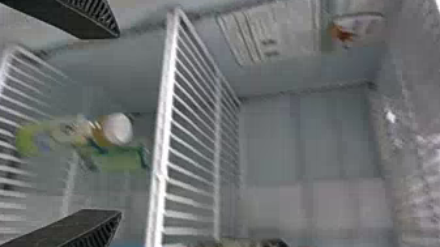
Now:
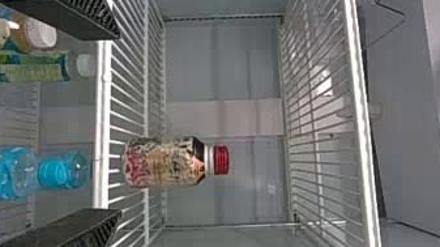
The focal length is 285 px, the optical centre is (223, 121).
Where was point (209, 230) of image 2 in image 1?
out of view
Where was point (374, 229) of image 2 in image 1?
out of view
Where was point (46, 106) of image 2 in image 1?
[133, 190]
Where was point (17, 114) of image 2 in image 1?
[107, 199]
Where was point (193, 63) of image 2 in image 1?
[273, 141]
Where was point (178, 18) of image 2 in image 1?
[255, 97]
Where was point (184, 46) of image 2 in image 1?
[263, 124]
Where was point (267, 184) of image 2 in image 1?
out of view
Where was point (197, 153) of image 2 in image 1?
out of view
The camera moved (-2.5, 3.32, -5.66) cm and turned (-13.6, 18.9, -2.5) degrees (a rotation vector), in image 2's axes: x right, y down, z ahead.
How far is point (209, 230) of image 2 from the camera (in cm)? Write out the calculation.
In image 1: out of view, so can't triangulate
Depth ≈ 57.7 cm
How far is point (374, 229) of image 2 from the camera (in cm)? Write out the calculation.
In image 1: out of view, so can't triangulate
Depth ≈ 29.6 cm
